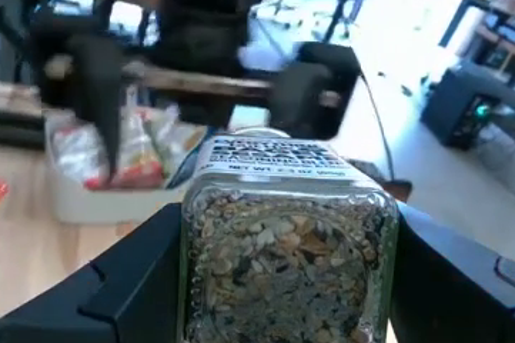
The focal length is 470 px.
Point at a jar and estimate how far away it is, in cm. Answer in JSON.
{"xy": [290, 216], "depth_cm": 8.9}
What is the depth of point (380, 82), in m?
4.396
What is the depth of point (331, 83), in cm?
27.2
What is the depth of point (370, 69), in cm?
460.5
